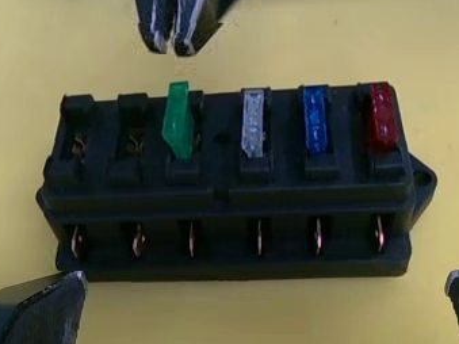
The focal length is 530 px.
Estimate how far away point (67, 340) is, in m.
0.09
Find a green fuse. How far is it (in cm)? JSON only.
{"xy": [178, 133], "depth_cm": 12.8}
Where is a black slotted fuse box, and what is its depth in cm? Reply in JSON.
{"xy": [186, 184], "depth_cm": 13.0}
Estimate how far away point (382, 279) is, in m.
0.14
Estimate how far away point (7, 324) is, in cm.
7.0
